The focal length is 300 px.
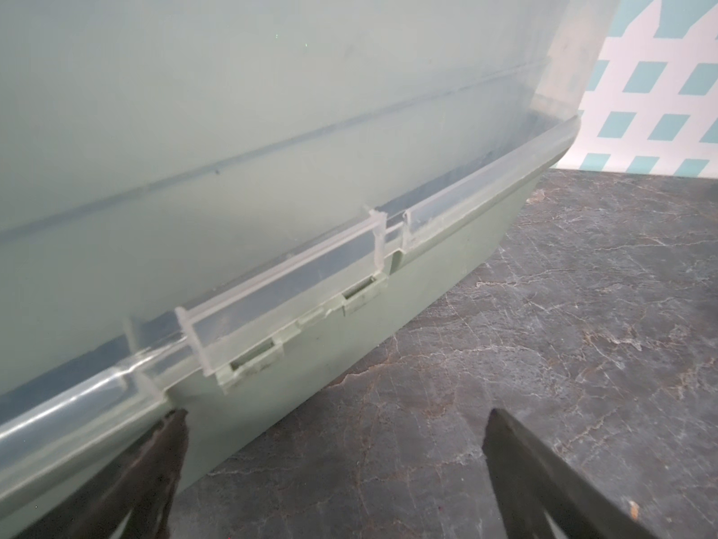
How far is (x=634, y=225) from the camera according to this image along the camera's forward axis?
1.081 ft

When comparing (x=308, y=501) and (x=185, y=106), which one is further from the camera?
(x=308, y=501)

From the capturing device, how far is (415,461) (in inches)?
6.90

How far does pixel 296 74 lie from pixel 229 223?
0.040m

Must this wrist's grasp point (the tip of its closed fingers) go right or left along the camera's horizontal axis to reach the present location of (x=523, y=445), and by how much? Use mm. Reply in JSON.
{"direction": "right", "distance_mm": 50}

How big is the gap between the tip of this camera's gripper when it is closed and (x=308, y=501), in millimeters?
92

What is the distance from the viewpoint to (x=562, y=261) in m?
0.289

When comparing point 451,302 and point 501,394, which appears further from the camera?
point 451,302

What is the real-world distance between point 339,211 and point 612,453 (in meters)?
0.207

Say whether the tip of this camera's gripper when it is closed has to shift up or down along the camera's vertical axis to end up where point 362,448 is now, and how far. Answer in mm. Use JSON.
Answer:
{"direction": "down", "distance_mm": 48}

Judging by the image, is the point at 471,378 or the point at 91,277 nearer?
the point at 91,277

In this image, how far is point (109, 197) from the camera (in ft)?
0.191

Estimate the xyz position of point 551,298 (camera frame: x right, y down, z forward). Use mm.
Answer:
(155, 21, 260)

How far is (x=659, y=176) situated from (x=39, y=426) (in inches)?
22.24

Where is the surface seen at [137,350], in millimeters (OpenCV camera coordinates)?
(-62, 21, 79)

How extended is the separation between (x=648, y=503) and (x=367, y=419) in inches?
5.85

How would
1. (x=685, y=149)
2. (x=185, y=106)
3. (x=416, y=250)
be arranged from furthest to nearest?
(x=685, y=149), (x=416, y=250), (x=185, y=106)

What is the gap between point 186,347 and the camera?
0.080 m

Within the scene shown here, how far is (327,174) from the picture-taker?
0.313 feet

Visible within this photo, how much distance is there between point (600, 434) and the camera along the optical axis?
0.194 meters

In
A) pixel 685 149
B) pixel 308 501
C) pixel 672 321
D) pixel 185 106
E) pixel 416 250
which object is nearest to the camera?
pixel 185 106

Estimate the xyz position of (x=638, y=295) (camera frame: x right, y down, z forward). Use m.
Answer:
(0.228, 0.020, 0.268)

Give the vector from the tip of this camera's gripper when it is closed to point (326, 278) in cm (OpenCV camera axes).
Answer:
(-0.2, -4.6, -0.2)

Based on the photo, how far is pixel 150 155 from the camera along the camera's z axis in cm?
5.9

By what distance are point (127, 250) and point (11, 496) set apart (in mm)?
61

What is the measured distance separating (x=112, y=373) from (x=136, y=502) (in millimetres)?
30

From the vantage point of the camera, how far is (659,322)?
9.90 inches
